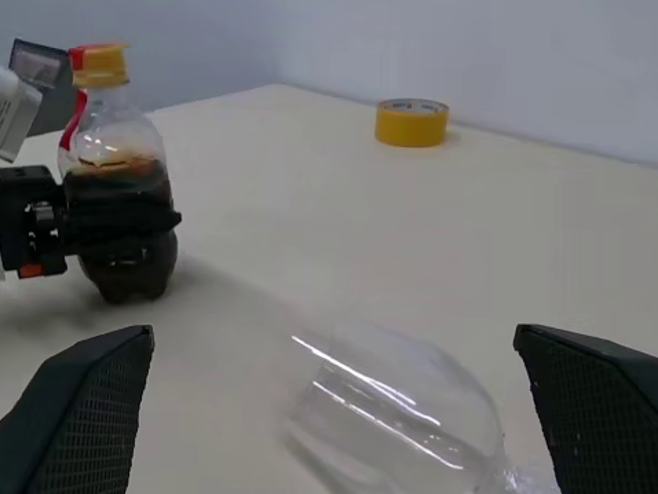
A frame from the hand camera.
**Question:** To get to the bottle, does the yellow cap near (98, 63) need to travel up or down in the frame?
**Answer:** down

**Question:** Is the yellow cap near (98, 63) more than 6.2 cm wide from edge to edge? Answer yes or no.
**Answer:** no

**Question:** Which way does the yellow cap near (98, 63) need to move, left or right, to be horizontally centred in the photo?
**Answer:** right

